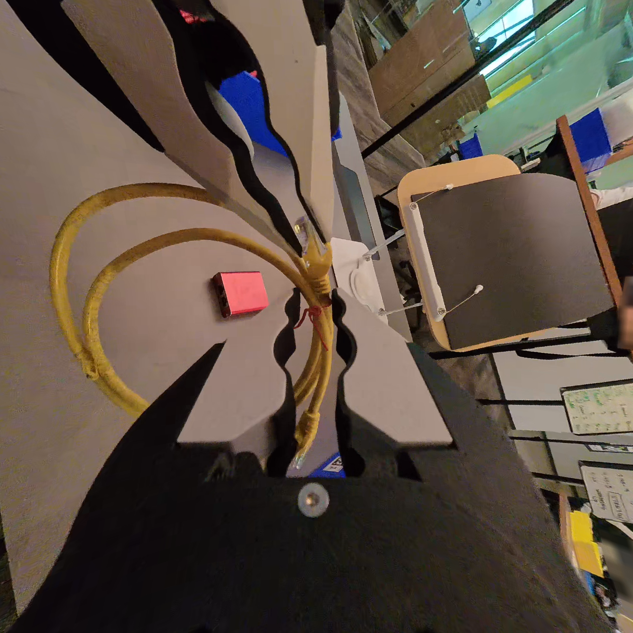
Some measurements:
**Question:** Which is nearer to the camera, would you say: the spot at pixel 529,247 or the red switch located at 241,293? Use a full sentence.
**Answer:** From the camera's viewpoint, the closer of the spot at pixel 529,247 and the red switch located at 241,293 is the red switch located at 241,293.

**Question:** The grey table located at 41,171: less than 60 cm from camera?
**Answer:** Yes.

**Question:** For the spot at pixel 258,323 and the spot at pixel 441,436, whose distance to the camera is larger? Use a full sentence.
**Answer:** When the spot at pixel 258,323 and the spot at pixel 441,436 are compared by camera distance, the farther is the spot at pixel 258,323.

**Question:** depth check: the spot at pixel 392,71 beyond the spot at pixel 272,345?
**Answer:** Yes.

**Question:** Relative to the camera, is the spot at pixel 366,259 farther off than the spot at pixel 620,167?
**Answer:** No.

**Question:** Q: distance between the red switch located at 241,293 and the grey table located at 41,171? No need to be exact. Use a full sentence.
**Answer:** A string stretched from the red switch located at 241,293 to the grey table located at 41,171 would measure 22 cm.

